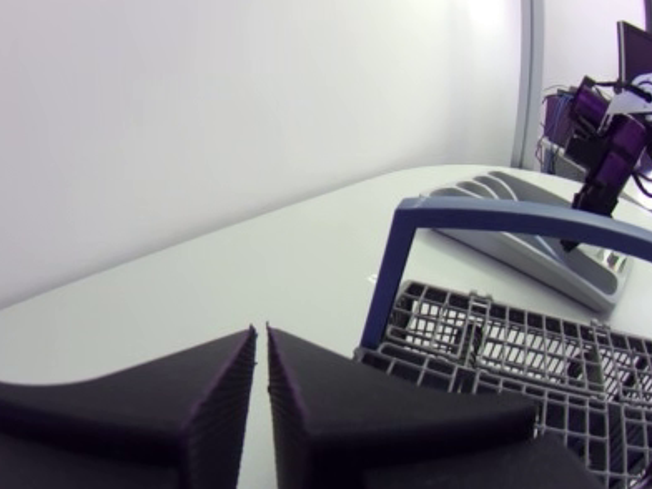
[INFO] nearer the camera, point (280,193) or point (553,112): Point (280,193).
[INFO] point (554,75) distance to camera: 1.67 m.
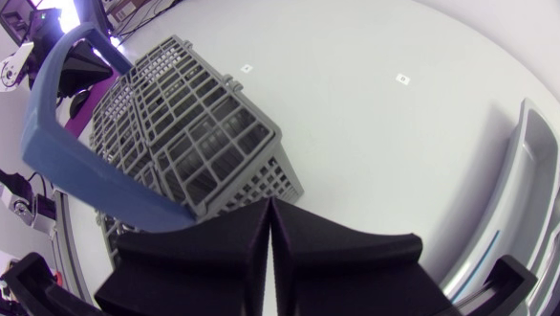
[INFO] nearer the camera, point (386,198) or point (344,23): Point (386,198).
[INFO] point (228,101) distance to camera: 0.14 m.
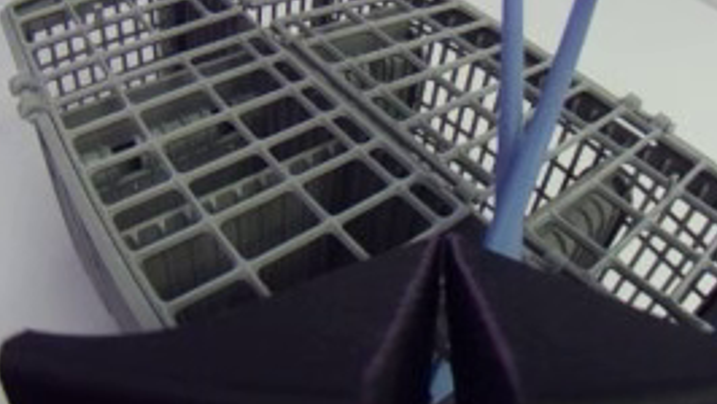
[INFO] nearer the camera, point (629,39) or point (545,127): Point (545,127).
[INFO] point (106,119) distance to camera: 0.14 m.
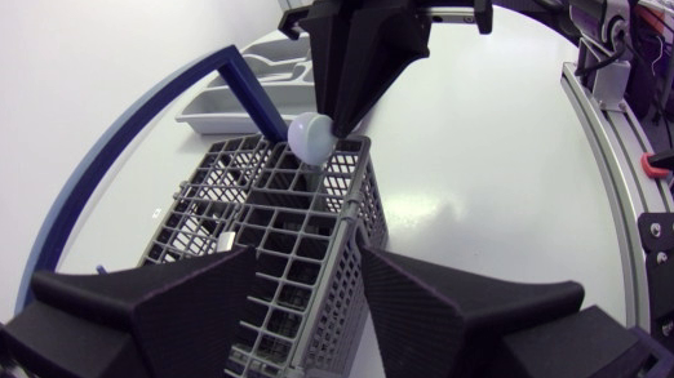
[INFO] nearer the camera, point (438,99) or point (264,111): Point (264,111).
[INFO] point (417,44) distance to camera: 0.16 m.
